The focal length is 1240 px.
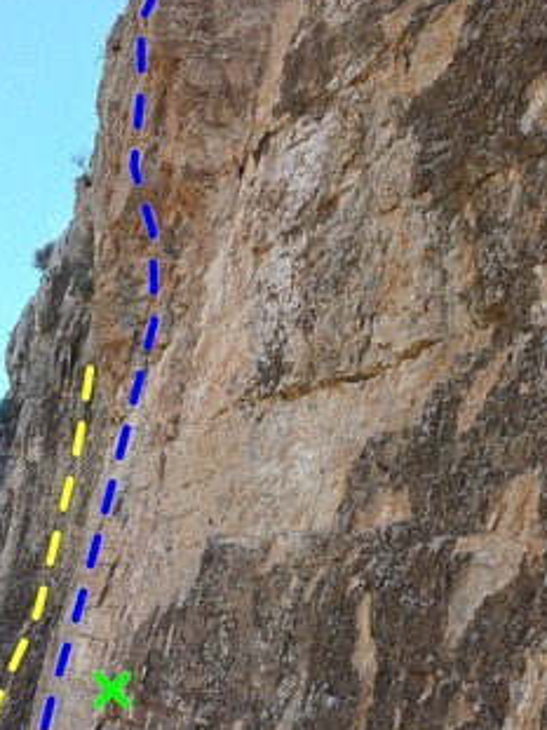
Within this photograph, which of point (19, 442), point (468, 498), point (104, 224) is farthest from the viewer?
point (19, 442)

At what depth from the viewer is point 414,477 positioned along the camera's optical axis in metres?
4.91

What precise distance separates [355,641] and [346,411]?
1227 mm

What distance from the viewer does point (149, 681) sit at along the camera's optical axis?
725cm

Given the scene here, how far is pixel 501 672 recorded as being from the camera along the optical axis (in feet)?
12.9

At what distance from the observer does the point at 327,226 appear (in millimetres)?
6428

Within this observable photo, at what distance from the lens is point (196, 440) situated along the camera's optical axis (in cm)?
780

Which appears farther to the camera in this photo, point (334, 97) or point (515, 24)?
point (334, 97)

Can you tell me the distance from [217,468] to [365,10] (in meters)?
2.67

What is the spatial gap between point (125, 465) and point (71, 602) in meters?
1.65

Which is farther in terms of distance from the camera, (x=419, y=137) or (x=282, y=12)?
(x=282, y=12)

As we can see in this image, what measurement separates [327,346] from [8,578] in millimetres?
10971

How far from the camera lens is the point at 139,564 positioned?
8492mm

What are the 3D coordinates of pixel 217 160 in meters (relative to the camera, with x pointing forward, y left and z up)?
(8.92, 0.40, 1.46)

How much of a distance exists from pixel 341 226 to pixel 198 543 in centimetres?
212

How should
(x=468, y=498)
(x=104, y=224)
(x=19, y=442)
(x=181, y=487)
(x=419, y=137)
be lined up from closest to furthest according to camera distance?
(x=468, y=498) < (x=419, y=137) < (x=181, y=487) < (x=104, y=224) < (x=19, y=442)

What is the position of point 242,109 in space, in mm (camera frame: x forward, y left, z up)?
(8831, 216, 1814)

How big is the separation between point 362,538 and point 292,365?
4.84 feet

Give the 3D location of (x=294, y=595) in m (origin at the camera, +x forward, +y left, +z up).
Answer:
(5.63, -0.10, -1.04)

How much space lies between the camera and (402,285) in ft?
18.0

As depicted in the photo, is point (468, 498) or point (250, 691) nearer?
point (468, 498)

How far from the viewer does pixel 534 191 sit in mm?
4622

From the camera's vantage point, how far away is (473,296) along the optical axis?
490cm
